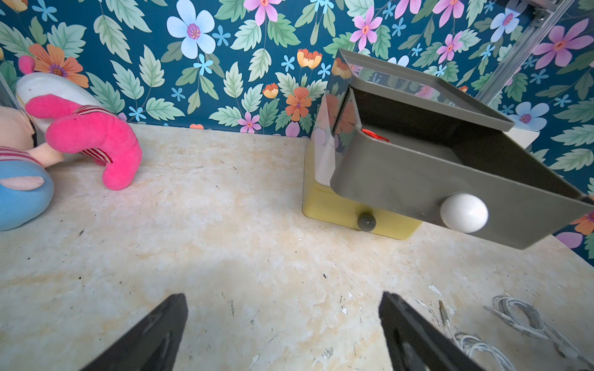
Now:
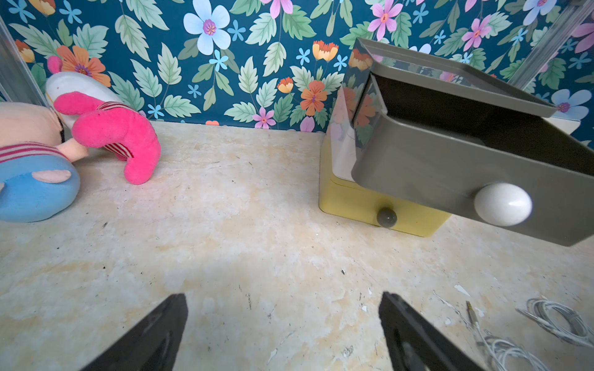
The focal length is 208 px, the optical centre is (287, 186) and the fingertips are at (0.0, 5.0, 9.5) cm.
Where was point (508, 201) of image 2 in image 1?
[468, 211]
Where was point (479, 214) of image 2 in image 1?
[444, 222]
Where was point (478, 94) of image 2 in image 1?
[446, 109]
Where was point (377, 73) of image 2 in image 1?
[355, 87]
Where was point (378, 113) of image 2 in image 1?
[354, 126]
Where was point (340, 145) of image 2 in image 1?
[323, 152]
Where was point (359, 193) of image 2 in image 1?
[341, 198]
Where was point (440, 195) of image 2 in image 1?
[411, 204]
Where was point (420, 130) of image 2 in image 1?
[391, 145]
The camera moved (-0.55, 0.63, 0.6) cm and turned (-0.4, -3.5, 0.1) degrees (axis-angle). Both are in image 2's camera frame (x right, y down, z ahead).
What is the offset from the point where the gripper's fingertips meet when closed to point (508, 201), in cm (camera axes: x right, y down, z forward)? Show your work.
In image 1: (468, 211)
Lens distortion: small
With the camera's turn undone = (468, 211) rotated by (0.4, 3.5, -0.1) degrees = (491, 211)
Disparity in x = 491 - 508 = -17 px
Pixels from centre = 491 - 287 = 204 px
Depth = (focal length * move right - pixels from centre * move ahead) / disparity = (208 * (-0.55) - 204 * 0.6) / (-17) = (-114.4 - 122.4) / (-17) = -236.8 / (-17) = 13.9 cm
Right of the camera: about 14.9 cm
Down from the camera: about 0.9 cm
Offset = (right, down, depth) - fingertips = (14.9, 0.9, 13.9) - (0.0, 5.0, 9.5) = (14.9, -4.1, 4.4) cm
If I closed now, would that point be between the fingertips? no
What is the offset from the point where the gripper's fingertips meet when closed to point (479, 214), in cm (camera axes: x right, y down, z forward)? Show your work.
In image 1: (444, 222)
Lens distortion: small
With the camera's turn undone = (444, 222) rotated by (0.4, 3.5, -0.1) degrees = (465, 222)
Disparity in x = 465 - 479 = -14 px
Pixels from centre = 465 - 287 = 178 px
Depth = (focal length * move right - pixels from centre * move ahead) / disparity = (208 * (-0.55) - 178 * 0.6) / (-14) = (-114.4 - 106.8) / (-14) = -221.2 / (-14) = 15.8 cm
Right of the camera: about 14.7 cm
Down from the camera: about 2.0 cm
Offset = (right, down, depth) - fingertips = (14.7, 2.0, 15.8) - (0.0, 5.0, 9.5) = (14.7, -3.0, 6.3) cm
If I closed now, would that point be between the fingertips? no
